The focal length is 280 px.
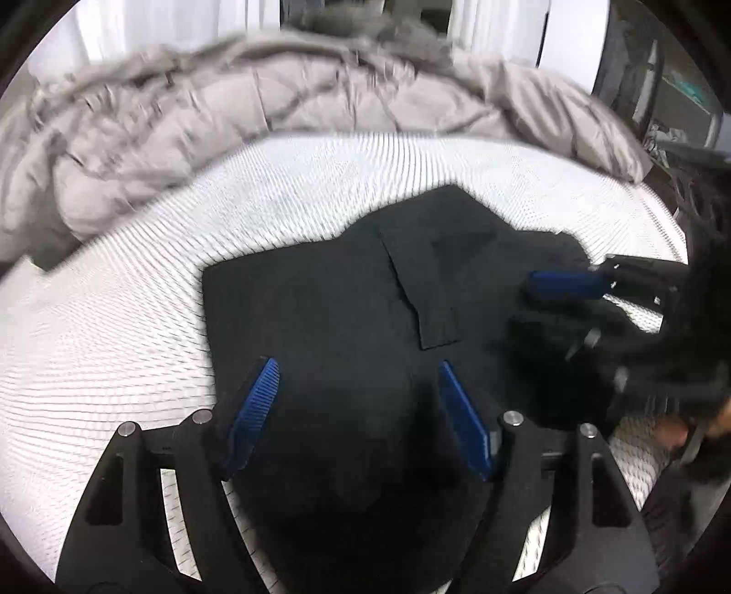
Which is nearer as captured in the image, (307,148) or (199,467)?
(199,467)

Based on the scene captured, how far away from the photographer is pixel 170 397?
0.147 metres

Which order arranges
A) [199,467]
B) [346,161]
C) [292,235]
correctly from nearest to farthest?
[199,467] → [292,235] → [346,161]

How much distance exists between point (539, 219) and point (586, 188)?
262 millimetres

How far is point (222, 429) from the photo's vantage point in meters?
0.067

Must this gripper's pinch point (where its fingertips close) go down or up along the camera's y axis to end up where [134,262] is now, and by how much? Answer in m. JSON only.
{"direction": "up", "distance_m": 0.066}

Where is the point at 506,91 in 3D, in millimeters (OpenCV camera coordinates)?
(317, -432, 431)

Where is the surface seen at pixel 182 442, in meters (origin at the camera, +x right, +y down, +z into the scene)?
(-0.051, 0.044, 0.060)

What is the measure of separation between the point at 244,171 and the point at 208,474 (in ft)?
1.323

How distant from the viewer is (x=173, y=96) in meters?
0.363

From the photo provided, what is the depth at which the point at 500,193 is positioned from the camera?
13.00 inches

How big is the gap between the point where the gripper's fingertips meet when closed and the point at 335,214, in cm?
19.6

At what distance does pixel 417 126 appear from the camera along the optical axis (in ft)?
1.480

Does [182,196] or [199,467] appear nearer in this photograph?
[199,467]

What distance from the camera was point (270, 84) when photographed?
0.384 meters

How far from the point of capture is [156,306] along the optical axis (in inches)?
7.80

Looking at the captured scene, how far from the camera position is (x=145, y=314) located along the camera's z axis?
0.631ft

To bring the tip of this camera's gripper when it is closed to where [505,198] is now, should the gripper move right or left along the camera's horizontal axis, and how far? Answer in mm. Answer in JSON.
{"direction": "right", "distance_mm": 194}

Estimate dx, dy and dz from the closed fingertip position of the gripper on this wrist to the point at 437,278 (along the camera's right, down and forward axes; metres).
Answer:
(0.053, -0.044, 0.056)

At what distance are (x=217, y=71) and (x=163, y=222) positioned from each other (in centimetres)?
37.2

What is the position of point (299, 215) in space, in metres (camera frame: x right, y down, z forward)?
(-0.064, -0.080, 0.287)

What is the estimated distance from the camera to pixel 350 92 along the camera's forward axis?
1.430ft

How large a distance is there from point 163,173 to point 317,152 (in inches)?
9.54

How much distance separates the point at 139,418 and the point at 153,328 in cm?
7.7

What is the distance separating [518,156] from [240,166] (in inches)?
19.60

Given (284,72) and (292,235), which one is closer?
(292,235)

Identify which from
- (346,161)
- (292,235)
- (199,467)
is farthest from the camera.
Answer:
(346,161)
